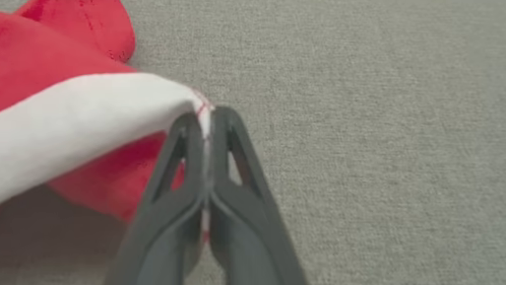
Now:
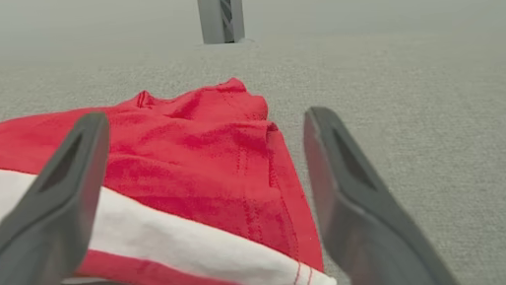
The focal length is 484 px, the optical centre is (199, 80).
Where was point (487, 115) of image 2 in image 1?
[414, 64]
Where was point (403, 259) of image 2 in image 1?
on the gripper
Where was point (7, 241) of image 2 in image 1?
on the gripper
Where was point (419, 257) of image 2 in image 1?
on the gripper
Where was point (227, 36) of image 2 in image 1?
out of view
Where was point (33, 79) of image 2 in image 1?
out of view
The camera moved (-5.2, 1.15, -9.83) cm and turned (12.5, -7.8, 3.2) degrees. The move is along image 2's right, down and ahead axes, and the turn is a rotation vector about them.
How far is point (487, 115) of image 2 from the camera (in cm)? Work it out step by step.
Match in image 1: (414, 64)
Lens distortion: small
With the camera's turn undone = (414, 64) rotated by (-12.5, 7.8, -3.2) degrees = (504, 158)
Parallax in y = 158 - 115 = 43 px
Pixels from centre = 158 - 80 = 78 px
Depth = (focal length × move down - pixels from centre × move ahead) / parallax = (484 × 1.15 - 78 × (-9.83)) / 43 = (556.6 - (-766.74)) / 43 = 1323.34 / 43 = 30.8 cm
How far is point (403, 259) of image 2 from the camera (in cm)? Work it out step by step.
Match in image 1: it moves with the camera, so can't triangulate
Estimated depth ≈ 7.0 cm
